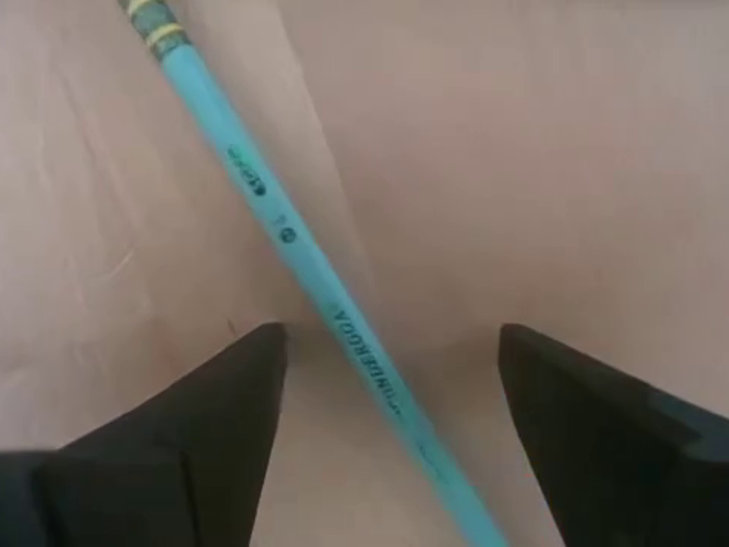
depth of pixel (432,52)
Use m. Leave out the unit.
0.095
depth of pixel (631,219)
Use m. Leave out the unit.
0.104
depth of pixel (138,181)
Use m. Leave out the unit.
0.092
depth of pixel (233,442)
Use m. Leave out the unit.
0.073
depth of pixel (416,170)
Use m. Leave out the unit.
0.098
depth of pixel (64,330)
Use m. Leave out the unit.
0.095
